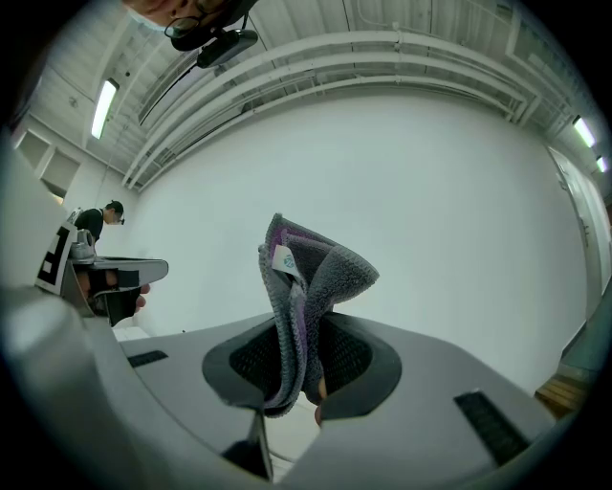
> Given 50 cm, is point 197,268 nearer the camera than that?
No.
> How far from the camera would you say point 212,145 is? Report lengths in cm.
122.4 cm.
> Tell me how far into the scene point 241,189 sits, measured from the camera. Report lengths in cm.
88.3 cm.
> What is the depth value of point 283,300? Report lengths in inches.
3.3 in.
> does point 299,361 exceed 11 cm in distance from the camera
No.
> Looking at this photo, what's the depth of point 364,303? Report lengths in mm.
511 mm.
